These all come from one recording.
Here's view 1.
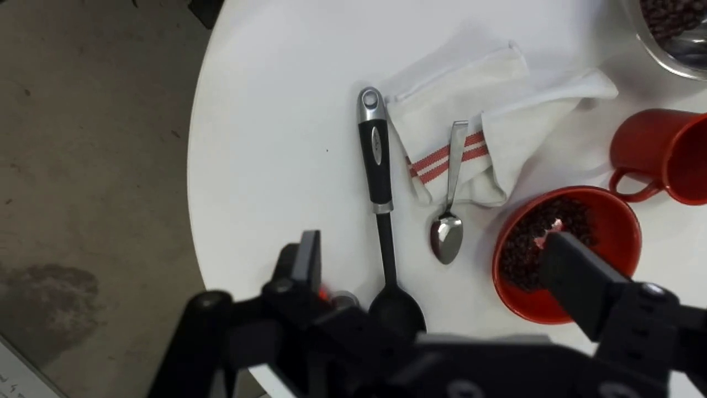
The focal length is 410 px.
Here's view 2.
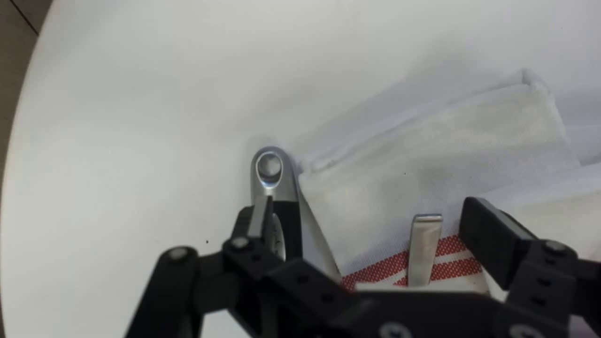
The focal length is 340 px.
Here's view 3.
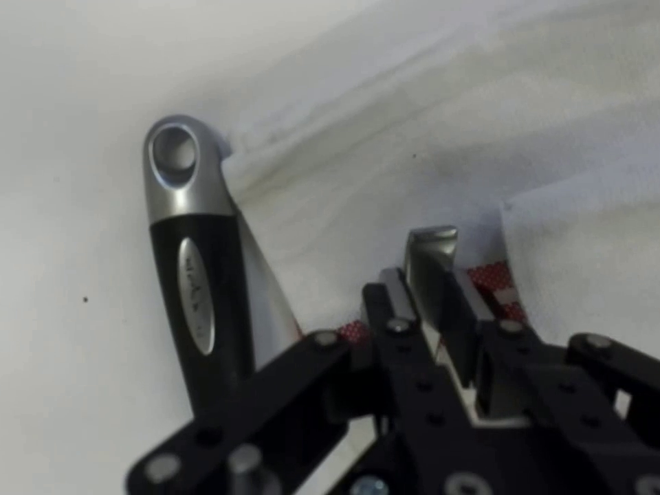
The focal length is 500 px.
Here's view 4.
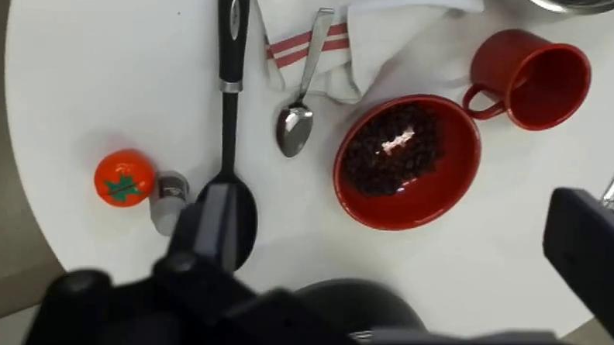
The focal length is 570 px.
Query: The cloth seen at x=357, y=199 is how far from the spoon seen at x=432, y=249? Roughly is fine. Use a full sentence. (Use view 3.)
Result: A string stretched from the spoon seen at x=432, y=249 to the cloth seen at x=357, y=199 would measure 3 centimeters.
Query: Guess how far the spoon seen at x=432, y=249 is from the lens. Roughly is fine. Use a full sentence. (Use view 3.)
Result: From where the picture was taken, the spoon seen at x=432, y=249 is about 16 centimeters away.
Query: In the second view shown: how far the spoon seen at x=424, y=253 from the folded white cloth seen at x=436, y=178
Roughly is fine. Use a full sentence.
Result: In the real scene, the spoon seen at x=424, y=253 and the folded white cloth seen at x=436, y=178 are separated by 4 centimeters, point to point.
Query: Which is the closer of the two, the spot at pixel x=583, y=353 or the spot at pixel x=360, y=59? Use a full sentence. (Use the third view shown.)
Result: Looking at the spot at pixel x=583, y=353 and the spot at pixel x=360, y=59, what sits nearer the lens is the spot at pixel x=583, y=353.
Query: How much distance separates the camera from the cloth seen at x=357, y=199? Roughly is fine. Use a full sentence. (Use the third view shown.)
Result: The picture puts the cloth seen at x=357, y=199 at a depth of 18 centimeters.
